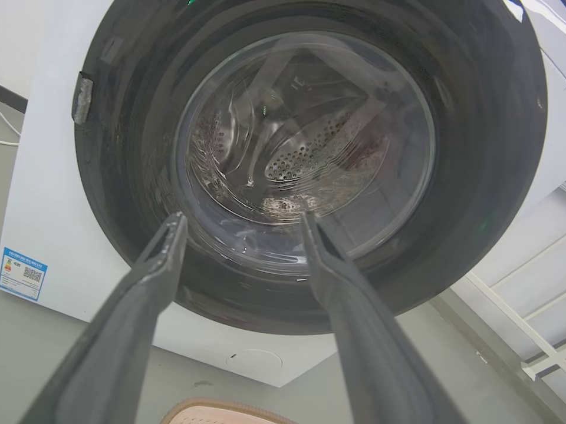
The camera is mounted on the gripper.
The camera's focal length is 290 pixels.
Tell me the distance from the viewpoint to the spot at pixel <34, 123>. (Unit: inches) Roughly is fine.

Its depth is about 12in.

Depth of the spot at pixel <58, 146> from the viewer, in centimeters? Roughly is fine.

32cm from the camera.

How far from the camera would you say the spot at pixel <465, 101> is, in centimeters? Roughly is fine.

Around 30cm.

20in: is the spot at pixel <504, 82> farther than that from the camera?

No

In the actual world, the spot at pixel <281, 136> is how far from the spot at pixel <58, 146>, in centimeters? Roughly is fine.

Straight line: 28cm.

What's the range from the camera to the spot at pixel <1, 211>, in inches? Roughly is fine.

Close to 23in.

